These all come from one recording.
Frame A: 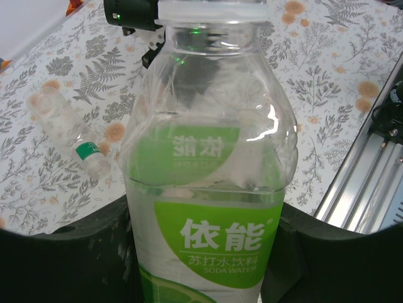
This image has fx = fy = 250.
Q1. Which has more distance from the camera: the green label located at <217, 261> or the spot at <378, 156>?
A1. spot at <378, 156>

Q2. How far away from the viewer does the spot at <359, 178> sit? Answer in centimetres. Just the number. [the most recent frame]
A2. 42.0

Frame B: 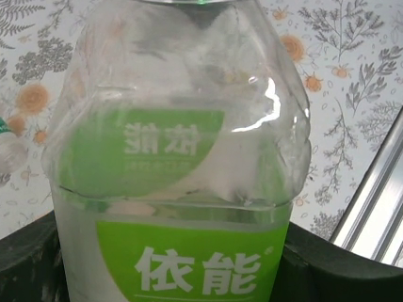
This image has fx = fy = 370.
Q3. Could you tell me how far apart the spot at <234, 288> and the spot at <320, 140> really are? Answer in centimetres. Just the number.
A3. 38.3

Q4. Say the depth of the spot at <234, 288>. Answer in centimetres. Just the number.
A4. 7.9

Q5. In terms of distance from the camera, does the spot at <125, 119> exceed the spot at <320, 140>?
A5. No.

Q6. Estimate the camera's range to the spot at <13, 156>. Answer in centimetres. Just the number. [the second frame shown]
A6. 38.6

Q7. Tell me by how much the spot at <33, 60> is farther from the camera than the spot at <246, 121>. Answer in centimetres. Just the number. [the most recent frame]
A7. 38.7

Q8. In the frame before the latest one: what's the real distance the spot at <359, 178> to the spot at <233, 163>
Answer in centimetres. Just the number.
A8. 43.3

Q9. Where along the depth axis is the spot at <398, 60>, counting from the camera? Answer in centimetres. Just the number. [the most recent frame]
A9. 47.4

